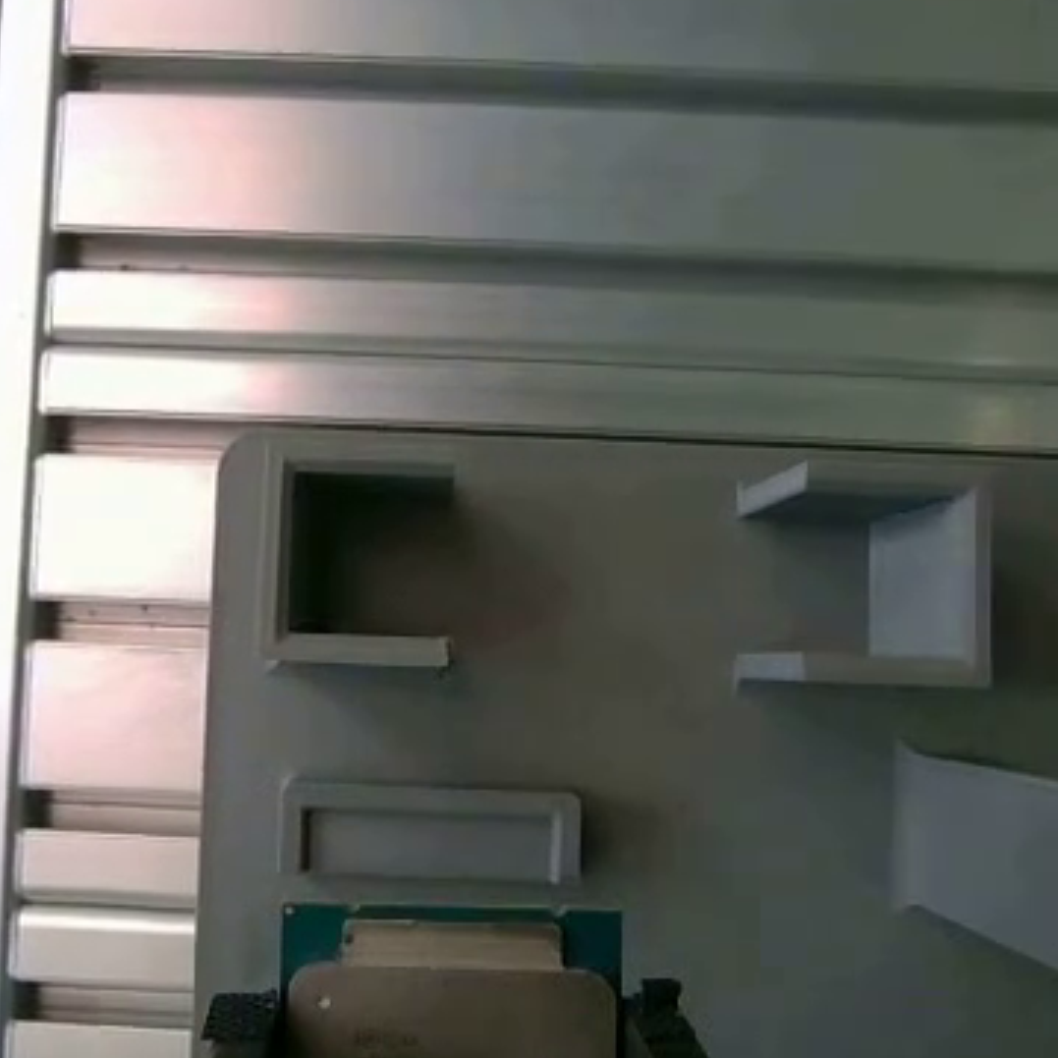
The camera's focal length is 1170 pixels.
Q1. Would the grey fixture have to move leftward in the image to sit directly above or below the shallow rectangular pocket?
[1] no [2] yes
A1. [2]

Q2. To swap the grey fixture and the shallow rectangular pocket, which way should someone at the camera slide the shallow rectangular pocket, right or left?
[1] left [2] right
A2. [2]

